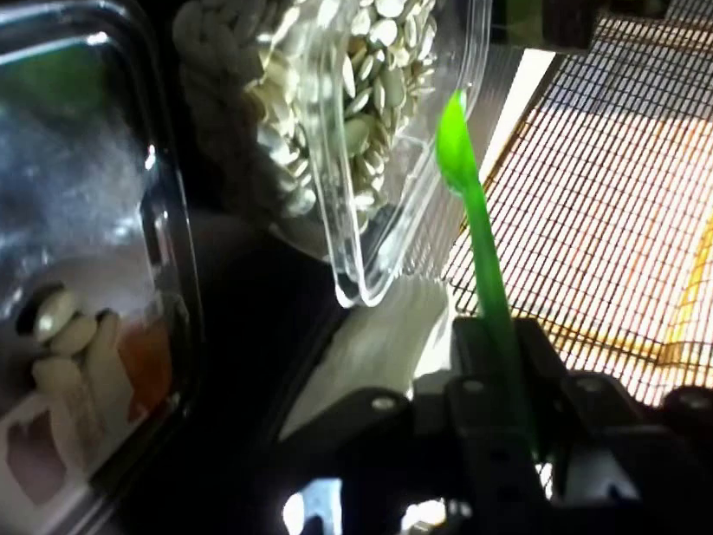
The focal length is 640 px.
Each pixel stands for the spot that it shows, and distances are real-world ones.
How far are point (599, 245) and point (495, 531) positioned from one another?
1.47m

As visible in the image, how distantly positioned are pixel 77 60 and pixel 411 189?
17.1 cm

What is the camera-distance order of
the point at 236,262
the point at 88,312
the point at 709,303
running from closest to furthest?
the point at 88,312
the point at 236,262
the point at 709,303

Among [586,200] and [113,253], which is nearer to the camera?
[113,253]

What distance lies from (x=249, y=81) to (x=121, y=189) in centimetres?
5.3

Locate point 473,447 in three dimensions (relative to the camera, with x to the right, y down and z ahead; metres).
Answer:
(0.018, 0.028, 0.098)

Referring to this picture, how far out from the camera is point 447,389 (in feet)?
0.42

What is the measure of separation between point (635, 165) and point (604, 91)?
248mm

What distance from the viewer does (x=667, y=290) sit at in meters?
1.37

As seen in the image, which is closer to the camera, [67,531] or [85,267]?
[85,267]

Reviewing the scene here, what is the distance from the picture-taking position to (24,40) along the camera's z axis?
157mm

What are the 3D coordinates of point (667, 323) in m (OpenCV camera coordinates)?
(0.664, 0.120, 1.326)

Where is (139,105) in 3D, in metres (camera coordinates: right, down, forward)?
(-0.067, -0.050, 0.201)

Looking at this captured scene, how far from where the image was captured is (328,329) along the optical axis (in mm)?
358

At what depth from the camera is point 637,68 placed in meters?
1.71

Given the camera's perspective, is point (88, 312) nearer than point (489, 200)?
Yes

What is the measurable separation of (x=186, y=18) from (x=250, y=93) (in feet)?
0.10

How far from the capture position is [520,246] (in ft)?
4.72

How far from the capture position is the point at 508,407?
119 millimetres

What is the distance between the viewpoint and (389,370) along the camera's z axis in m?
0.34

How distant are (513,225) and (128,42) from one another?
4.436 ft

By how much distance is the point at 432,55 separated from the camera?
31.9 centimetres

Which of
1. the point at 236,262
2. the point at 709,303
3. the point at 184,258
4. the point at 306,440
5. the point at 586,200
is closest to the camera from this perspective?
the point at 306,440
